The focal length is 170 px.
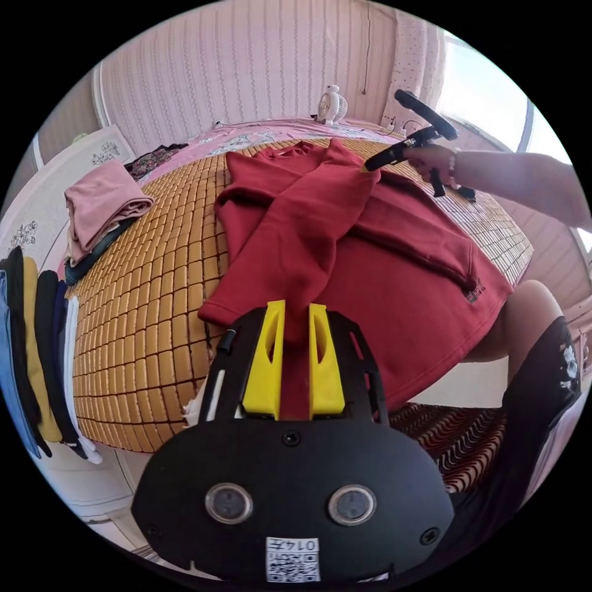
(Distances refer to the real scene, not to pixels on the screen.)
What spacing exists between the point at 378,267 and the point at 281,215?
14.5 cm

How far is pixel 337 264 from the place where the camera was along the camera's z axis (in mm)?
204

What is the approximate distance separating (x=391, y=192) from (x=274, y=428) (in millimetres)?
424

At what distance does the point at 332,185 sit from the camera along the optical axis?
0.842ft

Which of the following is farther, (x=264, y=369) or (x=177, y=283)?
(x=177, y=283)

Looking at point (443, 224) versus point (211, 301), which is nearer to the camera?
point (211, 301)

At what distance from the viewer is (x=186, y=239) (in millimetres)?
235

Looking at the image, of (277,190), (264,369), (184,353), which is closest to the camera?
(264,369)

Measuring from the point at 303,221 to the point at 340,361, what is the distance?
18.8cm

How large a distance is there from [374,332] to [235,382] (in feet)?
0.467

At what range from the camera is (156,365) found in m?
0.151

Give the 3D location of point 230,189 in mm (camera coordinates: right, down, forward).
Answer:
(-116, -194, 249)

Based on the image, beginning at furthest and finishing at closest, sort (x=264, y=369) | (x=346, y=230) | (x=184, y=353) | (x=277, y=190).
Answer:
(x=277, y=190) → (x=346, y=230) → (x=184, y=353) → (x=264, y=369)

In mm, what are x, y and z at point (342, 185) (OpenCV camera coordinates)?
(77, -204, 258)

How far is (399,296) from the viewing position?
0.182 metres

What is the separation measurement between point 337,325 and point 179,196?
46.9 cm

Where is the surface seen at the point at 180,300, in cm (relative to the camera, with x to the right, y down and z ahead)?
(-14.8, -0.2, 18.8)

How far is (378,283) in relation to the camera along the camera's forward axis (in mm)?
191

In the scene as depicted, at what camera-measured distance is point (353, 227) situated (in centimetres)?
22.6

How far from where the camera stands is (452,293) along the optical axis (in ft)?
0.598

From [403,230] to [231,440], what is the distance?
303mm

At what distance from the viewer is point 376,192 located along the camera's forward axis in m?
0.293
